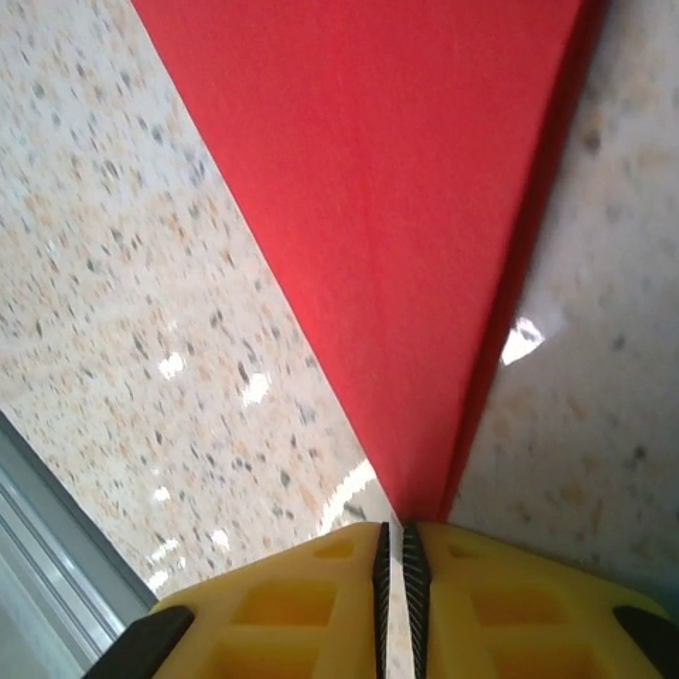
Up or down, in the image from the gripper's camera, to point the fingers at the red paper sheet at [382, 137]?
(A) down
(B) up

B

